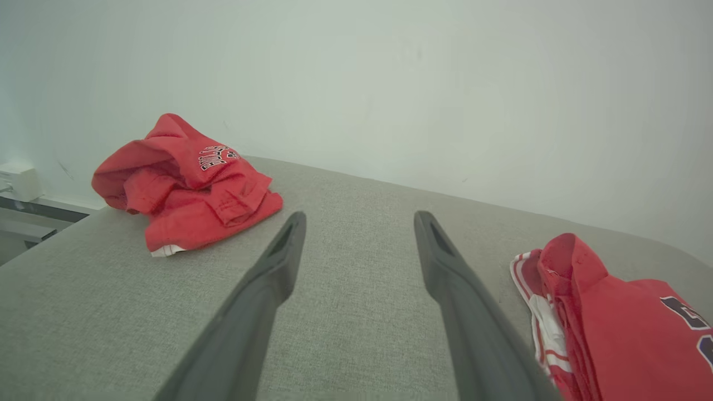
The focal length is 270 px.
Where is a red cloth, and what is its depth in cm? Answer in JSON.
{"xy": [174, 177], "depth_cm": 28.8}
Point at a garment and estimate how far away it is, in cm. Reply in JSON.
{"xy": [637, 333], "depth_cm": 22.1}
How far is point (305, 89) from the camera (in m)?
0.590
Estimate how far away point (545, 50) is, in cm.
53.1
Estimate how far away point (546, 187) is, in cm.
65.7
